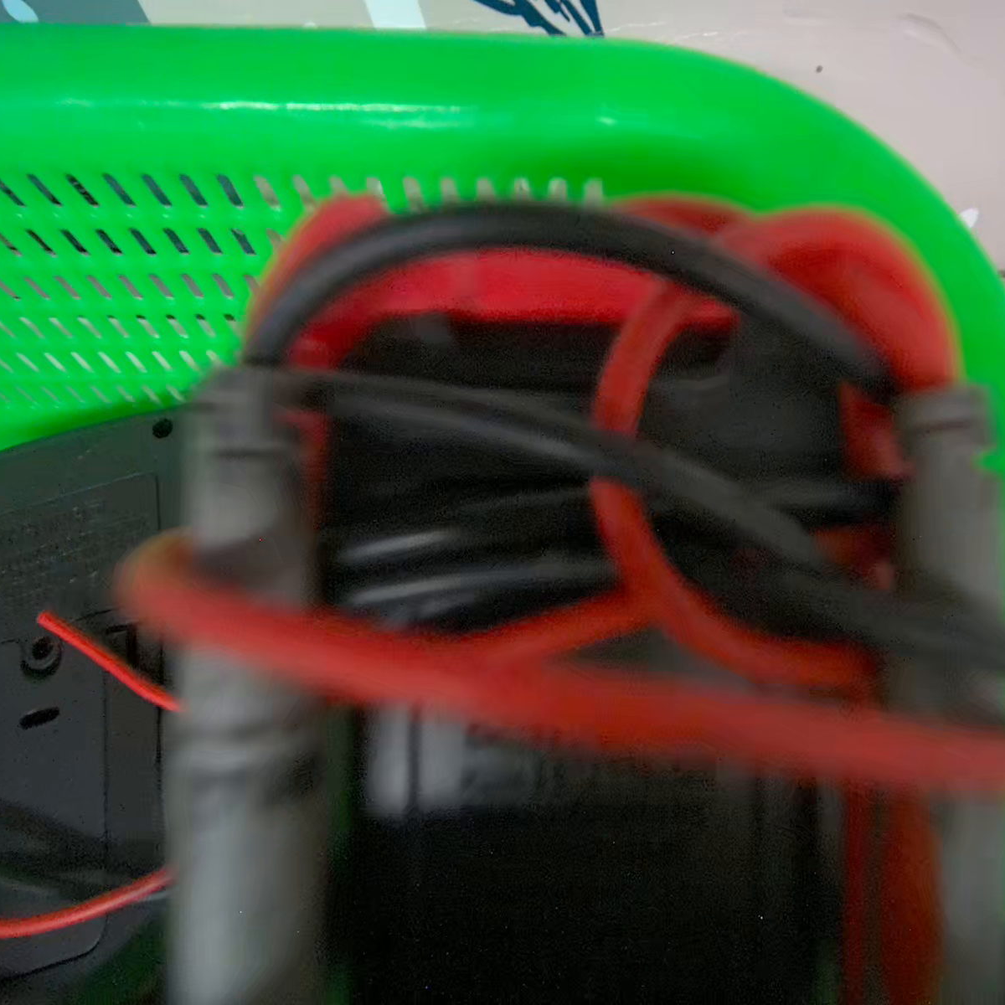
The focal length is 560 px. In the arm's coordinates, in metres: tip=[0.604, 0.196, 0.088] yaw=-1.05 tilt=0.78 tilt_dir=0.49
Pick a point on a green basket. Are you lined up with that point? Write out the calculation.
Green basket: pixel (34, 197)
Spot straight below the gripper: (570, 800)
Error right in the image ≈ -0.109 m
Error up in the image ≈ 0.107 m
Image right, in the arm's axes = (cos(yaw), sin(yaw)) = (cos(-1.05), sin(-1.05)) = (0.498, -0.867)
Image up, in the arm's axes = (-sin(yaw), cos(yaw)) = (0.867, 0.498)
Move = error right * image right + error up * image up = -0.109 * (0.498, -0.867) + 0.107 * (0.867, 0.498) = (0.038, 0.148) m
Goal = tip + move = (0.604, 0.196) + (0.038, 0.148) = (0.642, 0.344) m
Length of the move = sqrt(0.038^2 + 0.148^2) = 0.153 m
Lined up (within 0.02 m)? 0.153 >= 0.02, so no
